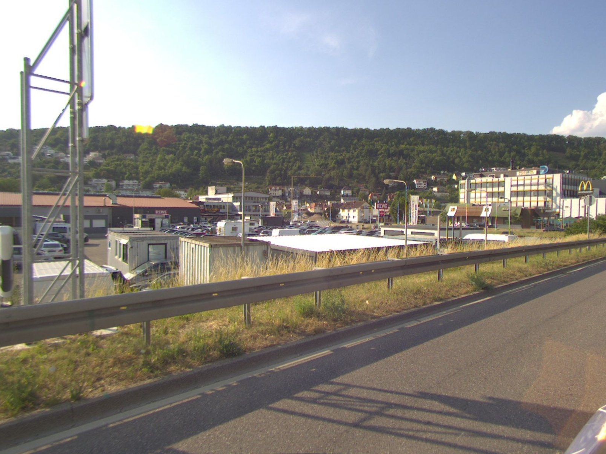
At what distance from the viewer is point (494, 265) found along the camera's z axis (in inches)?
440

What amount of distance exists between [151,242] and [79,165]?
17594mm

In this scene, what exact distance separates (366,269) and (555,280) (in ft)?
22.2

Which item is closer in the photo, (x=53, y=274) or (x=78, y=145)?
(x=78, y=145)

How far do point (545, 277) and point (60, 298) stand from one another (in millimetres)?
12801

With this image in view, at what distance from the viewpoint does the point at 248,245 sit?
13549mm

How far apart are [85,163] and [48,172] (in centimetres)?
62

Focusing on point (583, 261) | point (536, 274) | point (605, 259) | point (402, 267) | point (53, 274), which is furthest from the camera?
point (605, 259)

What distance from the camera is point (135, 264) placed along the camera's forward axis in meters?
20.8

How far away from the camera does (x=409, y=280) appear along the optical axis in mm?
8332

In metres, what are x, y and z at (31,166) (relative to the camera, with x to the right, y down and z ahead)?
(-3.30, -0.71, 4.62)

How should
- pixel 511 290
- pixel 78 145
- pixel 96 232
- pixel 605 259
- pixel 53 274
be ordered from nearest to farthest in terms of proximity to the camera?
1. pixel 78 145
2. pixel 511 290
3. pixel 53 274
4. pixel 605 259
5. pixel 96 232

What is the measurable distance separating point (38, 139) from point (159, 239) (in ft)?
58.8

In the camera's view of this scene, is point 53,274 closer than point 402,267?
No

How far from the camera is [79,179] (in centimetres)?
449

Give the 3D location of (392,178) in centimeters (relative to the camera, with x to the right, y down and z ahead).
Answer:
(482, -253, 2015)

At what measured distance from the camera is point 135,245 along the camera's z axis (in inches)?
819

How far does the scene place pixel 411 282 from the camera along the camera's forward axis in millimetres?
7911

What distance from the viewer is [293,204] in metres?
75.6

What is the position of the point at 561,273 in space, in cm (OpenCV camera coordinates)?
(784, 135, 1128)

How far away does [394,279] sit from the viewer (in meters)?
8.33

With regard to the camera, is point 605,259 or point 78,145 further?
point 605,259

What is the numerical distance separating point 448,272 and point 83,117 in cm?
847
